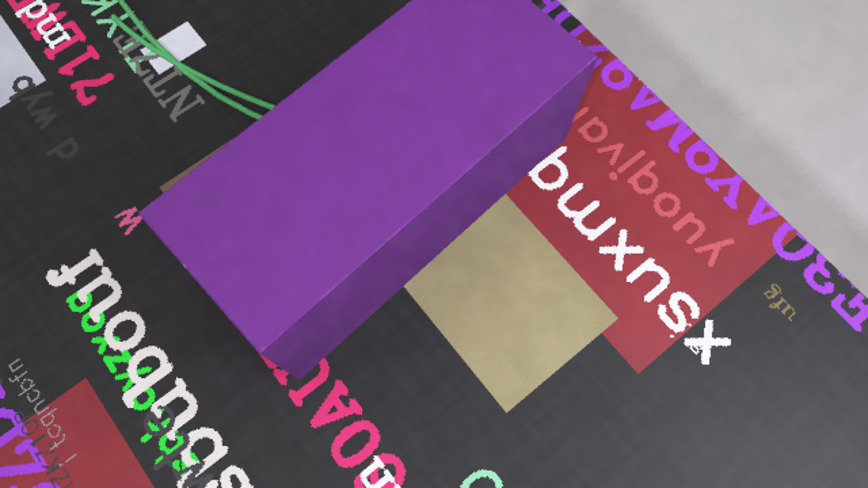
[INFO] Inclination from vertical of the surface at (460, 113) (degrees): 90
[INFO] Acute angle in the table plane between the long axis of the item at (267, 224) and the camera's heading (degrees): 47
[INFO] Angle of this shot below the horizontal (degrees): 71
